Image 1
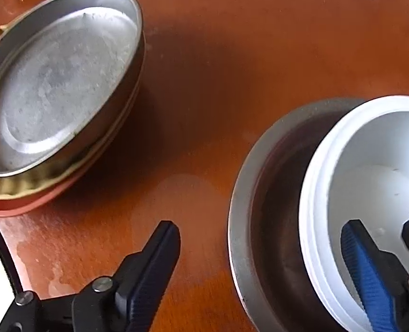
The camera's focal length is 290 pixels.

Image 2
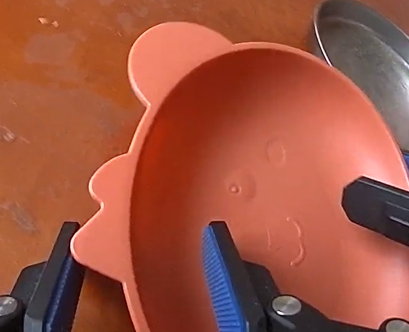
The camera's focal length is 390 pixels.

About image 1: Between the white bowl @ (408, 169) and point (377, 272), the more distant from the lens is the white bowl @ (408, 169).
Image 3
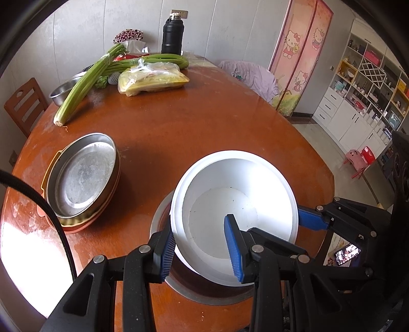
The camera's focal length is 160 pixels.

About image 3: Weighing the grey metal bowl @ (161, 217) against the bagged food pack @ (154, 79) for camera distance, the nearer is the grey metal bowl.
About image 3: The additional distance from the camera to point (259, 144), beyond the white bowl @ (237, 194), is 6 in.
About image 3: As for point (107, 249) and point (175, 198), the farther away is point (107, 249).
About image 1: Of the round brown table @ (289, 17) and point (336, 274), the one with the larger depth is the round brown table @ (289, 17).
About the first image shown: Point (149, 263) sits 4 in from the camera.
